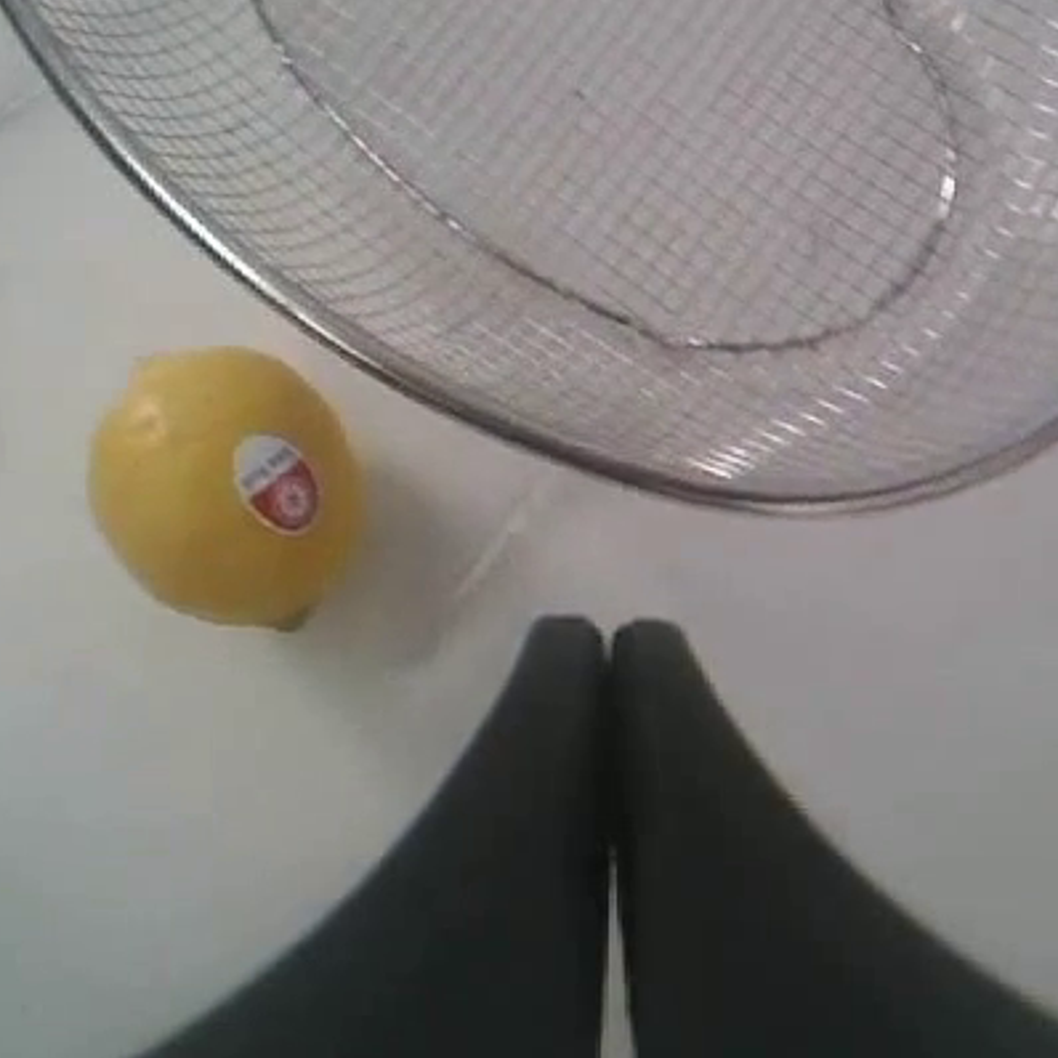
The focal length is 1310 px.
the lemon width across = 0.061 m
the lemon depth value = 0.271 m
